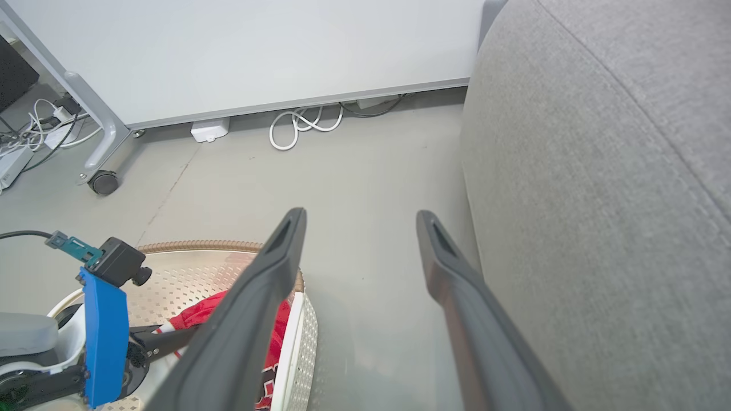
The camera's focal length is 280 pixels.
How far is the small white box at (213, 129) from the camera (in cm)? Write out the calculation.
Real span ≈ 9.8 cm
Endpoints: (191, 133), (227, 128)
Span in the image = √((227 − 191)² + (133 − 128)²) = 36 px
Distance = focal length × real span ÷ span in the image = 280 × 9.8 ÷ 36 = 76.2 cm
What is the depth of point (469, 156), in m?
0.356
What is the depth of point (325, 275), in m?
0.469
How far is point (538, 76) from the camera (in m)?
0.203
